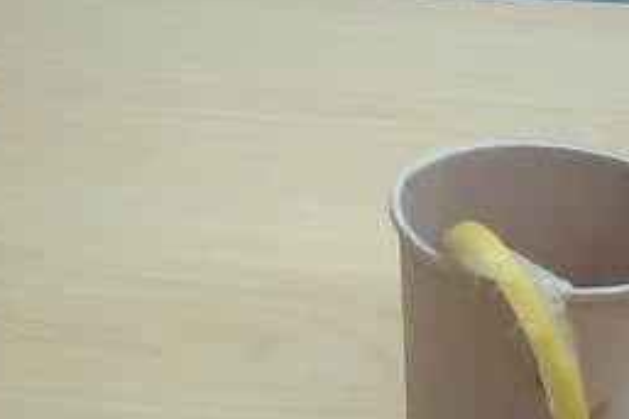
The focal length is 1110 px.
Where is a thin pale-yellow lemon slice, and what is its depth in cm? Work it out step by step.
Pixel: (527, 287)
Edge pixels: (476, 221), (589, 410)
Apparent span = sqrt((589 - 476)**2 + (410 - 221)**2) = 220 px
Physical span ~ 4.5 cm
Depth = focal length * physical span / apparent span = 1110 * 4.5 / 220 = 22.7 cm
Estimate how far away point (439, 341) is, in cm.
26.6
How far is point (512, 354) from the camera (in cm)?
25.1
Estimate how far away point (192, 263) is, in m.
0.416
